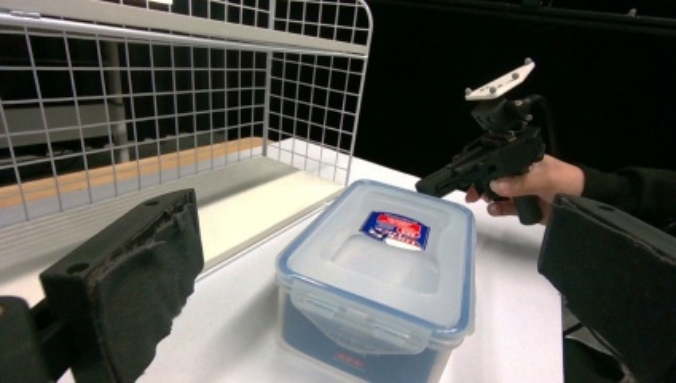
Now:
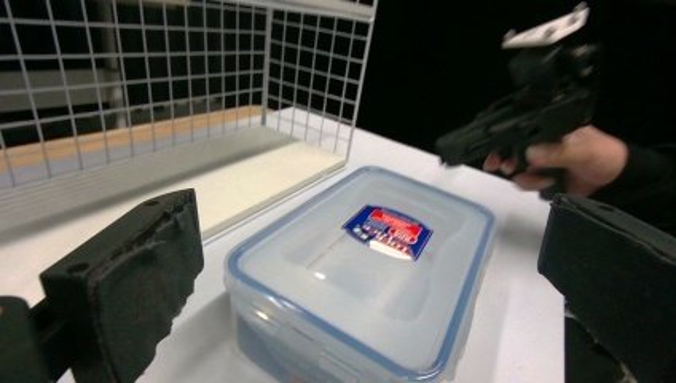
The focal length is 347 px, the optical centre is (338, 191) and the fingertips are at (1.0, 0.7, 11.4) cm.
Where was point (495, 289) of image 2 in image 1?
[482, 287]
